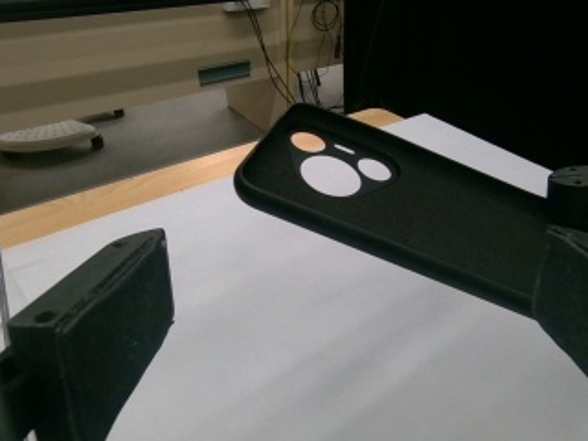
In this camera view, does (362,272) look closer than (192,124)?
Yes

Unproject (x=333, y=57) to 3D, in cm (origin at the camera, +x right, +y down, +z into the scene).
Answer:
(17.8, -72.5, 176.7)

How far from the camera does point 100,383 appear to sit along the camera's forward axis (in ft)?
0.224

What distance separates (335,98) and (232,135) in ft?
1.824

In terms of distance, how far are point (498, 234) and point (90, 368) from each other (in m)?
0.169

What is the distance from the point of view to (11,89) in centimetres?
119.9

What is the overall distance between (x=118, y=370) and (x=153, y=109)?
2.309m

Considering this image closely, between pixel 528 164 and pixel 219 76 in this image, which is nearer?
pixel 528 164

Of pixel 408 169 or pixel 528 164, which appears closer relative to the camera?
pixel 408 169

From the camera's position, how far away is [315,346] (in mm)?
292

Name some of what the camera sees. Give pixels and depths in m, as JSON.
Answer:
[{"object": "black case", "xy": [397, 201], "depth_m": 0.173}]

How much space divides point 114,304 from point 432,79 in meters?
1.498

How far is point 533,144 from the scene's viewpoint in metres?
1.115

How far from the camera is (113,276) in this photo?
0.075 metres

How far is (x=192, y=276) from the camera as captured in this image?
350 millimetres

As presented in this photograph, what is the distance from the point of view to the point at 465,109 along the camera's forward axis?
1.292 m

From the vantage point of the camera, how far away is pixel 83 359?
0.210ft

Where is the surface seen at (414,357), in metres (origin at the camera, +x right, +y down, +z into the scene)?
(0.087, 0.099, 0.284)
